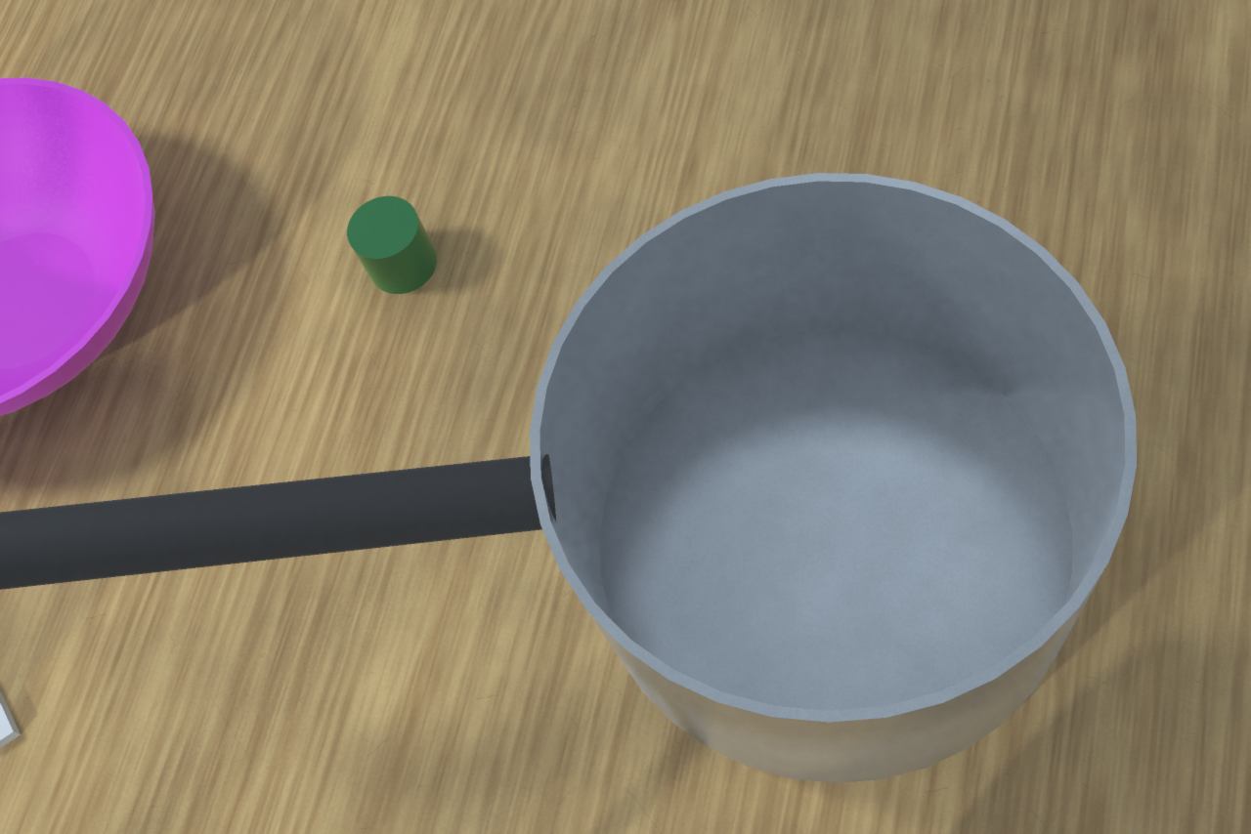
### Along the viewing direction, how far away is the spot at (749, 662) (centimetres)?
47.5 cm.

### Where along the depth axis is the pot near (762, 476), counting from the camera (centimetres)?
50.3 cm.

### Which has the larger depth value, the spot at (651, 639) or the spot at (827, 105)?
The spot at (827, 105).

